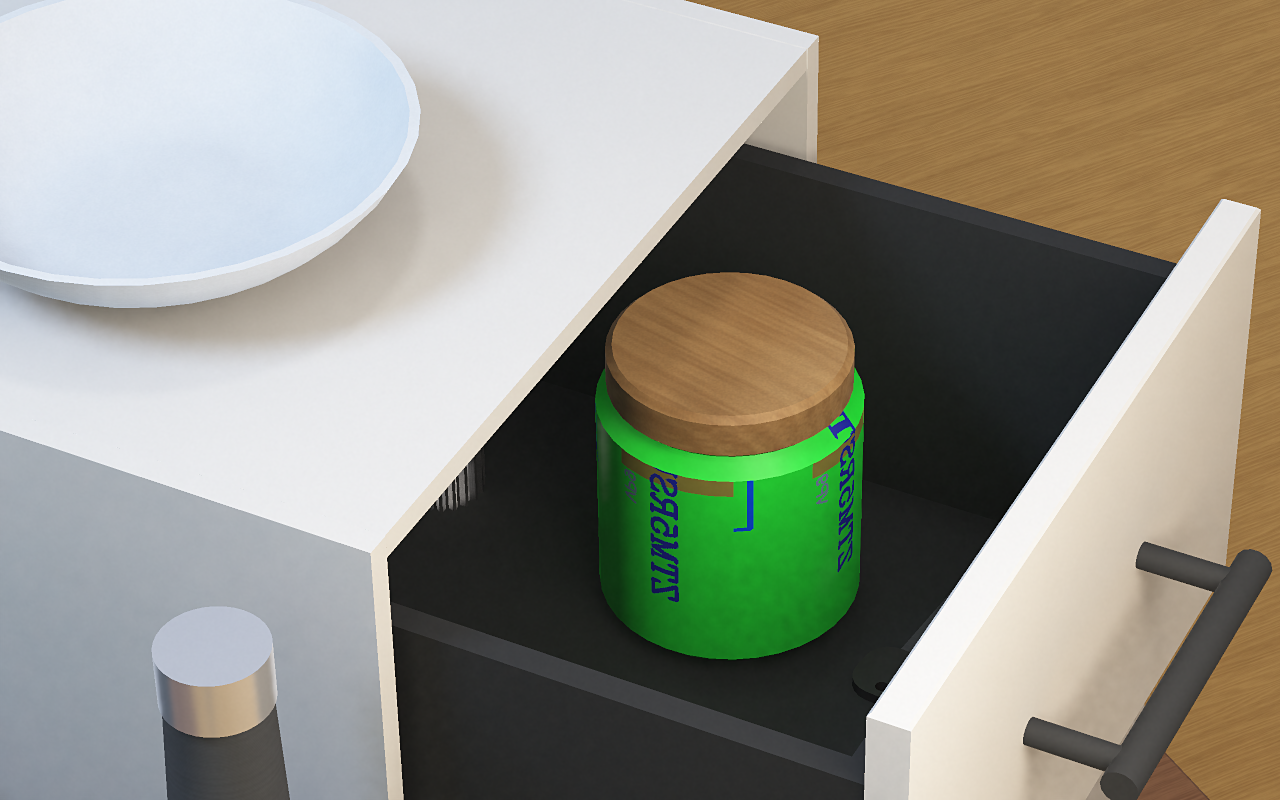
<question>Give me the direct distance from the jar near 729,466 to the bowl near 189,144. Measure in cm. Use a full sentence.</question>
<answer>The 3D distance between the jar near 729,466 and the bowl near 189,144 comes to 18.1 centimeters.</answer>
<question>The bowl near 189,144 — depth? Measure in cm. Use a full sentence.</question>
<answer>Along the camera's viewing axis, the bowl near 189,144 is 115.9 centimeters out.</answer>
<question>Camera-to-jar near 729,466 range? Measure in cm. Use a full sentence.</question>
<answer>The depth at the jar near 729,466 is 115.4 centimeters.</answer>
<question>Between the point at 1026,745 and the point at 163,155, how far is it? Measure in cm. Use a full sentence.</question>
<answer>The distance separating the point at 163,155 and the point at 1026,745 is roughly 29.9 centimeters.</answer>
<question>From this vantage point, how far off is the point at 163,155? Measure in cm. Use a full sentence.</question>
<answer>The depth at the point at 163,155 is 115.5 centimeters.</answer>
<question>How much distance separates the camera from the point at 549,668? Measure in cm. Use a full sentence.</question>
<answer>The point at 549,668 lies at roughly 103.9 centimeters from the camera.</answer>
